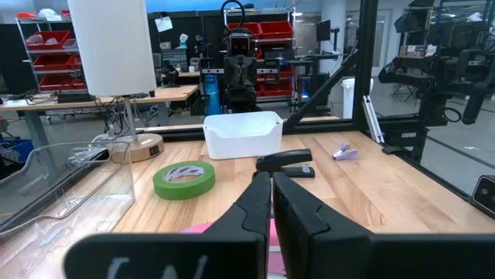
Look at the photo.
Splitting the photo down the middle, which half would be safe to throw away if the green tape is needed, right or left?
=> right
From the camera's viewpoint, should the green tape be moved left or right to close the sideways gap to the black stapler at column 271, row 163?
=> right
Passing an item from the spot of the lamp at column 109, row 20 to the spot of the black stapler, which image direction does it move: right or left?
=> right
